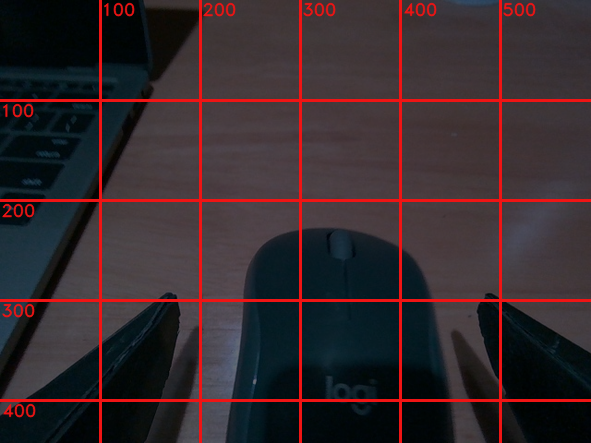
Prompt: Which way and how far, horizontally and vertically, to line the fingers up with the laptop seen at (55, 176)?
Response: Needs 105 millimeters to the left and 13 millimeters up to point at the laptop seen at (55, 176).

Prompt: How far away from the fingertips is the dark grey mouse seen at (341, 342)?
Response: The gap is 15 millimeters.

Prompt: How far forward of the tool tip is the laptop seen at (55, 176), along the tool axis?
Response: Looks like 62 millimeters.

